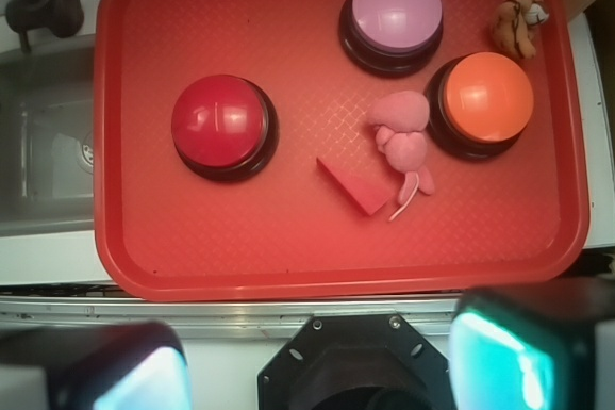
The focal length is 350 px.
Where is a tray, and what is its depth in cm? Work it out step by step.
Pixel: (129, 245)
Edge pixels: (94, 129), (579, 129)
Size in the image = 579 - 94 = 485 px
Real size ~ 41.1 cm
Distance = focal length * real size / size in the image = 350 * 41.1 / 485 = 29.7 cm
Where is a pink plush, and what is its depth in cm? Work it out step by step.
Pixel: (402, 141)
Edge pixels: (393, 92), (416, 192)
Size in the image = sqrt((416 - 393)**2 + (192 - 92)**2) = 103 px
Real size ~ 8.1 cm
Distance = focal length * real size / size in the image = 350 * 8.1 / 103 = 27.5 cm
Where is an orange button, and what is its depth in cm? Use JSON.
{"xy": [487, 98], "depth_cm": 26.2}
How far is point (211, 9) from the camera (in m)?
0.304
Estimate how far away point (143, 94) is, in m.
0.299
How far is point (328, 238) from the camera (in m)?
0.296
